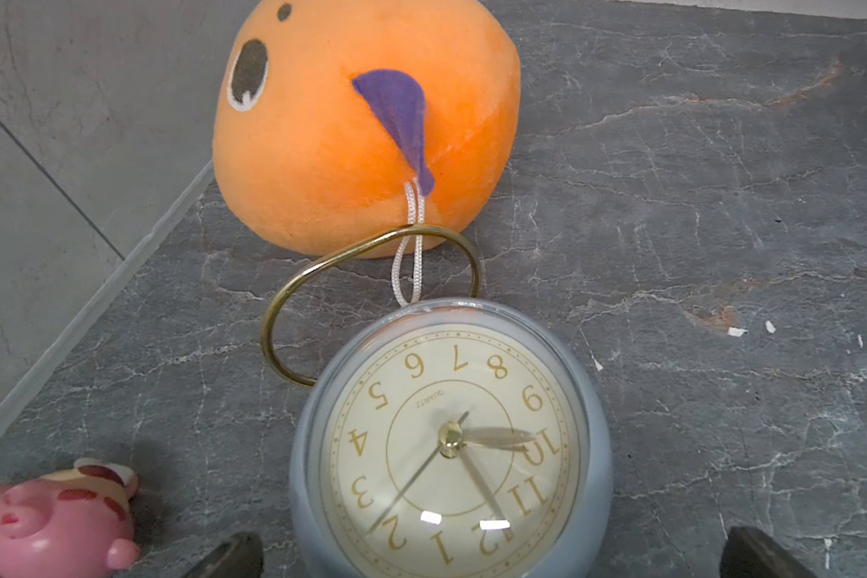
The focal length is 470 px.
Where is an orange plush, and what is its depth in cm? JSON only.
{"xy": [363, 118], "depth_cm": 14.4}
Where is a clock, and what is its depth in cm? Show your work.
Pixel: (450, 468)
Edge pixels: (292, 494), (612, 465)
Size in the image = √((612 - 292)² + (494 - 465)²) = 321 px
Physical size ≈ 7.8 cm
Depth = focal length · physical size / size in the image = 470 · 7.8 / 321 = 11.4 cm
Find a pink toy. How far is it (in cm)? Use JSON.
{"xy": [20, 555], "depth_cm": 12.2}
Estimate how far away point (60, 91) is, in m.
0.246
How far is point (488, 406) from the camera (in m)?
0.125
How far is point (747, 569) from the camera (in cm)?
8.8
